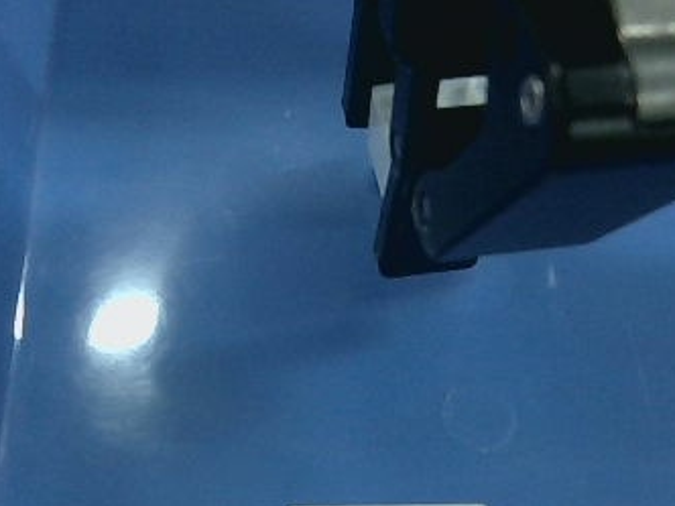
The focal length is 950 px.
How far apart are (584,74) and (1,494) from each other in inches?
6.33

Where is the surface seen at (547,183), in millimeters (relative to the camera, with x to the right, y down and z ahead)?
(25, -8, 113)

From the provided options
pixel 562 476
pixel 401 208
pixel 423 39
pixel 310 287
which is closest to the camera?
pixel 423 39

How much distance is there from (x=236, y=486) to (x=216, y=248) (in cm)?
5.9

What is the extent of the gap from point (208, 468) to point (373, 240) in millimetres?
68

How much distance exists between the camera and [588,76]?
0.10 meters

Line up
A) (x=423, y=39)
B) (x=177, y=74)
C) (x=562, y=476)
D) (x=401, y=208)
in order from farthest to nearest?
1. (x=177, y=74)
2. (x=562, y=476)
3. (x=401, y=208)
4. (x=423, y=39)

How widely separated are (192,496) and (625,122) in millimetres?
137

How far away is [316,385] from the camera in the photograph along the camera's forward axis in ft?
0.71

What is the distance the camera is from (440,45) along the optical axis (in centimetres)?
14.4

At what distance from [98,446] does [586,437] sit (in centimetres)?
10.9

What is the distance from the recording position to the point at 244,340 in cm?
22.1

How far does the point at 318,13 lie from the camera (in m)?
0.26

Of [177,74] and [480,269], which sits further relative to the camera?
[177,74]

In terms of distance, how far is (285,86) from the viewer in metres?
0.25

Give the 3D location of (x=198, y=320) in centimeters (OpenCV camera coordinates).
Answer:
(-3.3, 1.6, 22.3)

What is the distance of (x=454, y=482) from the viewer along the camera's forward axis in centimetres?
20.6

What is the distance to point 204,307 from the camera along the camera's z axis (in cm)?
22.5

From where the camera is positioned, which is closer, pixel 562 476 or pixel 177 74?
pixel 562 476

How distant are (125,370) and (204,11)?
0.10m

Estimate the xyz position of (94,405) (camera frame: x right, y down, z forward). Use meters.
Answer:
(-0.056, 0.035, 0.214)

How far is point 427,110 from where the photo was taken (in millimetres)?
156
